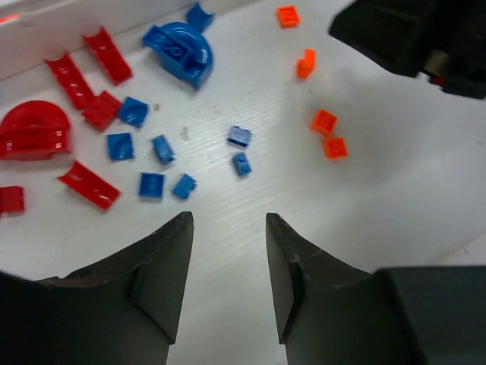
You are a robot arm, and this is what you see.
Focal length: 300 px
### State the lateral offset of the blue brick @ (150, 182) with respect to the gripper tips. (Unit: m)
0.057 to the left

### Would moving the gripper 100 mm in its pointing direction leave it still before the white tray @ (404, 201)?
Nope

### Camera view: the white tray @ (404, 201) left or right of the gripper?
right

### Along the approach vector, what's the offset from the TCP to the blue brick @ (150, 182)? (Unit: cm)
4.7

